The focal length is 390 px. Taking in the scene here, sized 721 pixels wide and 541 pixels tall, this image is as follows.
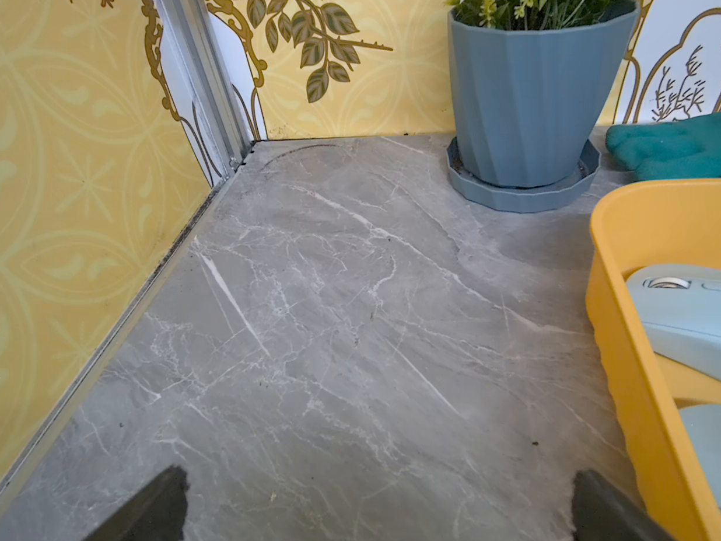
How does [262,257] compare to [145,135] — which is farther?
[145,135]

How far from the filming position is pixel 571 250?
28.7 centimetres

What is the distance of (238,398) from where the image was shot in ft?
0.786

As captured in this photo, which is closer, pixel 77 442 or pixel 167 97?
pixel 77 442

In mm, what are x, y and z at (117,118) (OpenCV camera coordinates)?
(-220, -129, 364)

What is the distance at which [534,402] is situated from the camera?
0.690 ft

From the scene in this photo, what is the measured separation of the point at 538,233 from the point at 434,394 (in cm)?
15.9

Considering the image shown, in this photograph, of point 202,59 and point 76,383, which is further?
point 202,59

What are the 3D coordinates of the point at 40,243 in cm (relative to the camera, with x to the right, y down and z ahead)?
(-23.7, -1.9, 29.9)

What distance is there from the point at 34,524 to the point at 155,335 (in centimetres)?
11.4

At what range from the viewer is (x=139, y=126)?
389mm

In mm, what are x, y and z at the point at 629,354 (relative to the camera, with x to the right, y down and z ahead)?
(119, 35, 168)

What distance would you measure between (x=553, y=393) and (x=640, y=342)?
0.069 m

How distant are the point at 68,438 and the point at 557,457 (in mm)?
273

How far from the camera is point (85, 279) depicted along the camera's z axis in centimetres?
33.5

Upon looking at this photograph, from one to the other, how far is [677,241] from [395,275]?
0.593 ft

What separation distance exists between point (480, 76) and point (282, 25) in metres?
0.263

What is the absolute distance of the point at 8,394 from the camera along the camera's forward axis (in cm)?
28.0

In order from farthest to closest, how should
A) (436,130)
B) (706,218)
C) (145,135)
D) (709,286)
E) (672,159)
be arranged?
1. (436,130)
2. (145,135)
3. (672,159)
4. (706,218)
5. (709,286)

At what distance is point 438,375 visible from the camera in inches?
9.05

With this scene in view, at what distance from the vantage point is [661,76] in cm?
40.6

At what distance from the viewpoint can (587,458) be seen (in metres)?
0.187

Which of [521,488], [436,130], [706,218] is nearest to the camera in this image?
[521,488]
